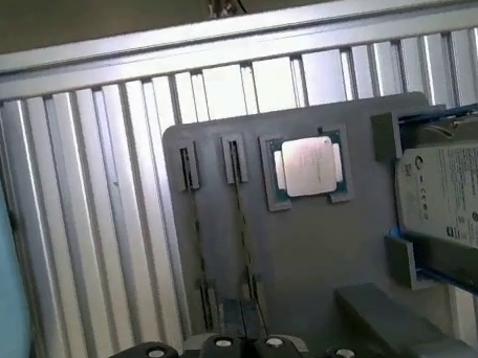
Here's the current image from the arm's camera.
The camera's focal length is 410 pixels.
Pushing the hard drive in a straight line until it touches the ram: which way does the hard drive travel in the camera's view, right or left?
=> left
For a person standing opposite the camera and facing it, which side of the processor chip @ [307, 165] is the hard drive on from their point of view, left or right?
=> left
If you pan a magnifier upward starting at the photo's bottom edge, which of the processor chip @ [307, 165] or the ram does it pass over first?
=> the ram
